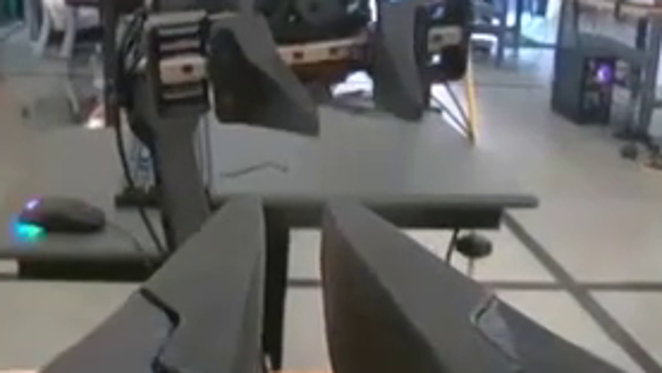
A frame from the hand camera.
### Could you estimate how far the surface at (452, 132) is from the camera? Measure in feet. Tell me briefly.
Around 4.7 feet.

### Give the depth of the surface at (374, 283) relative to the camera. Measure in feet. Tell me briefly.
Close to 0.3 feet.

### Report the depth value at the surface at (622, 72). Measure in feet. Tell me briefly.
Around 17.4 feet.

### How long would a straight line from the surface at (455, 328) to the surface at (108, 180) be? Measure in feet. Tell me briefly.
Looks like 4.1 feet.

### What's the z-distance of the surface at (591, 233) from the camera? Measure in feet. Answer in a sentence.
It's 12.3 feet away.

